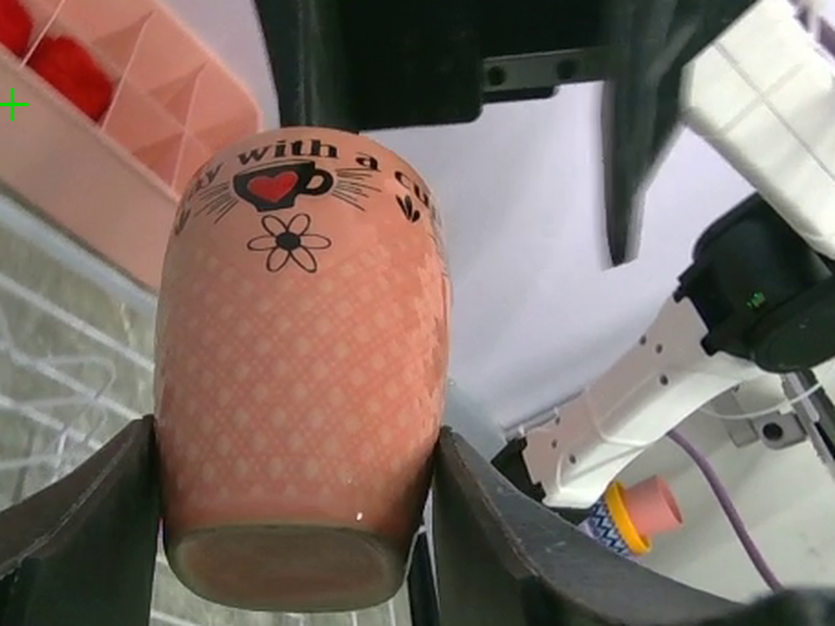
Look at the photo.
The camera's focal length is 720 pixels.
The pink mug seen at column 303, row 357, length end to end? about 9.9 centimeters
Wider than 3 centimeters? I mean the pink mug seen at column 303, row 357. yes
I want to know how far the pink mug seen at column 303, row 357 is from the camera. about 12.4 centimeters
